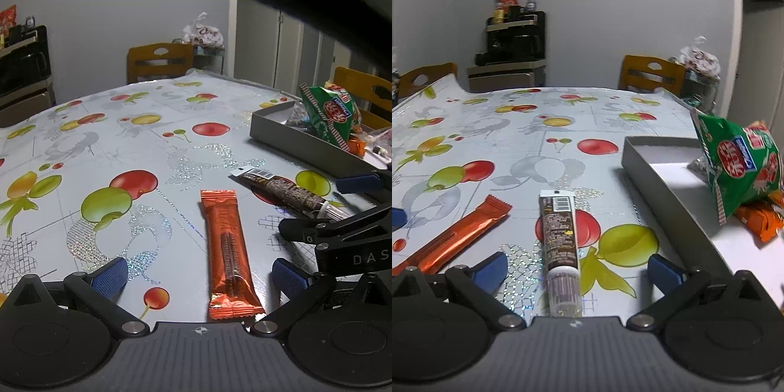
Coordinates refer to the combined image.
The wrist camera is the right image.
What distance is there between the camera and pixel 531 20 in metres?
1.016

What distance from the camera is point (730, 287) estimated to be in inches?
2.67

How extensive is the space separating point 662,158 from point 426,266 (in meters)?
0.288

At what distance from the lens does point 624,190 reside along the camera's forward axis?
240 millimetres

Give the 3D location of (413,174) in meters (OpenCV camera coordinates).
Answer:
(-0.246, -0.032, 0.247)

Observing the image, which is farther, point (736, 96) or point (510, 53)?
point (736, 96)

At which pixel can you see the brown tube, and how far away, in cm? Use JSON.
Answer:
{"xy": [560, 238], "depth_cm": 15.6}

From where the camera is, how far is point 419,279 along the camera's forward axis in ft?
0.207

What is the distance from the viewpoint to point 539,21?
107.7 cm

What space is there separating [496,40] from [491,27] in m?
0.103

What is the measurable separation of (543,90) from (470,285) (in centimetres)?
71.3

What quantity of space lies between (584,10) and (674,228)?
1520 mm

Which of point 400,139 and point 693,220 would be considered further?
point 400,139

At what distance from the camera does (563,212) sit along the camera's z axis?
18.5cm

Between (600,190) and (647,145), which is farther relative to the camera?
(647,145)

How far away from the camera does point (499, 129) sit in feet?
1.223

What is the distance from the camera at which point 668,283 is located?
0.344ft

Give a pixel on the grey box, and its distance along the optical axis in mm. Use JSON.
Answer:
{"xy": [655, 184], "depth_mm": 194}

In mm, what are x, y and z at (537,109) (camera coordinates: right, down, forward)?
(-111, -195, 473)
